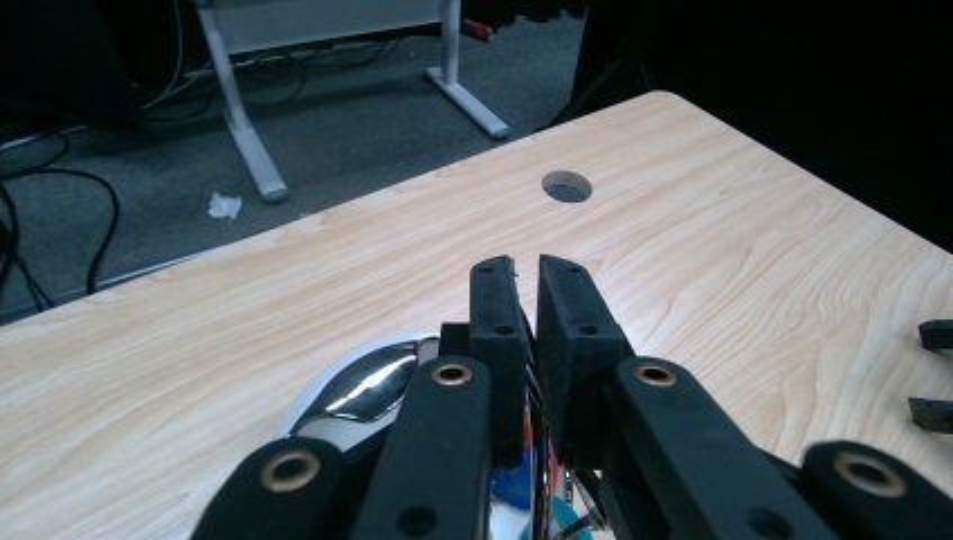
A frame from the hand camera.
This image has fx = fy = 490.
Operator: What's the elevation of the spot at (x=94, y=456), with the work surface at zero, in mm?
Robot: Its height is 0 millimetres.
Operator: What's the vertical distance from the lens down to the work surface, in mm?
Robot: It's 295 millimetres up.
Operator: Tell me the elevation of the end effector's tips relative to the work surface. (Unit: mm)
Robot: The tips are 206 millimetres up.
